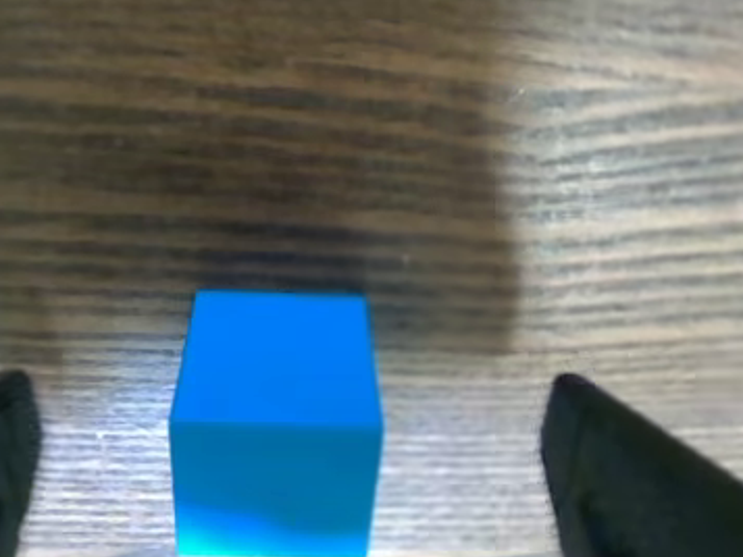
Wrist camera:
How far away from the fingertips is the blue cube at (275, 422)?
=> I'd put it at 0.8 inches.
